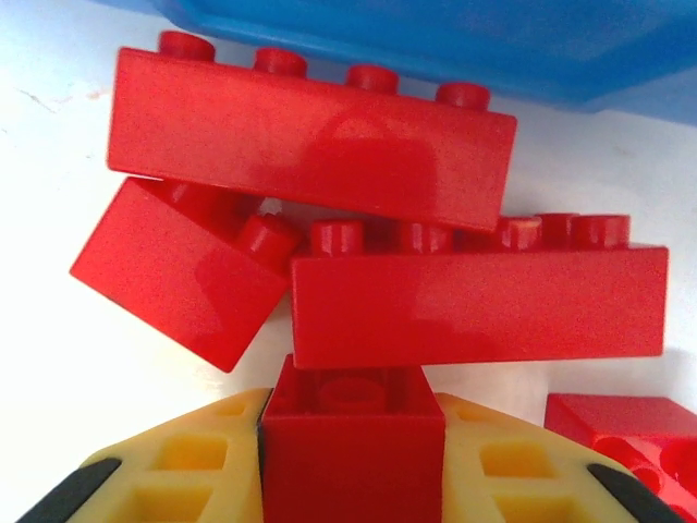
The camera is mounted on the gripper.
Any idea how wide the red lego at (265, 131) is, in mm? 19 millimetres
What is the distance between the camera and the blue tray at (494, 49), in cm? 6.6 centimetres
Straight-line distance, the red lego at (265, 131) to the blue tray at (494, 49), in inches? 1.5 inches
